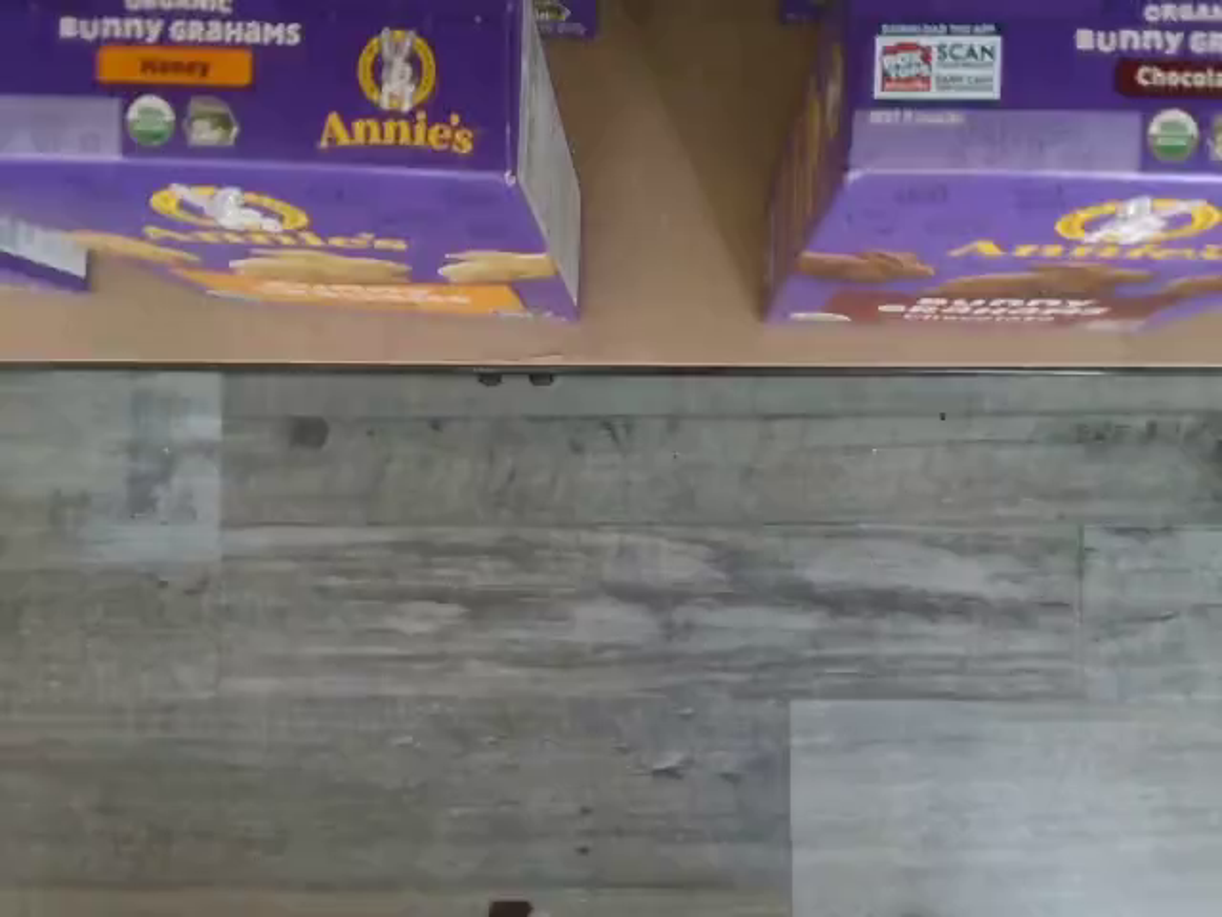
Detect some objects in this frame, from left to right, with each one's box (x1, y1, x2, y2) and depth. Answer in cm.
purple cracker box: [0, 0, 580, 319], 23.4 cm
purple cracker box: [771, 0, 1222, 331], 23.0 cm

